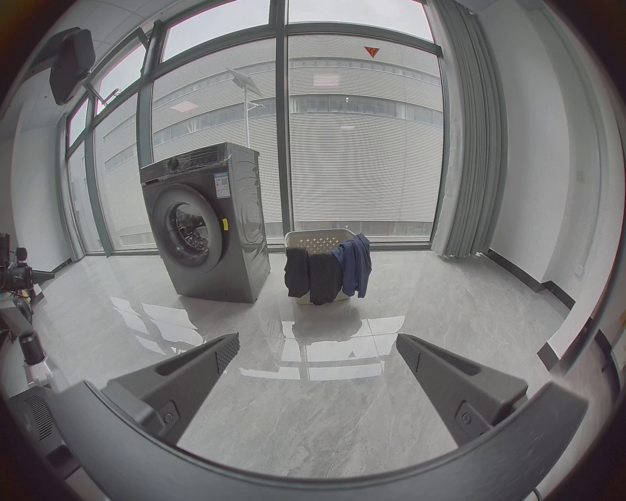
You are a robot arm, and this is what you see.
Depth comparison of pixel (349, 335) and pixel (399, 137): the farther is pixel (399, 137).
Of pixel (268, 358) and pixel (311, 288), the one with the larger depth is pixel (311, 288).
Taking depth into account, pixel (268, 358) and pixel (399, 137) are 1792 mm apart.
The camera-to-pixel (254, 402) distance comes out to 446 mm.
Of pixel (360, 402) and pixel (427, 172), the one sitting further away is pixel (427, 172).
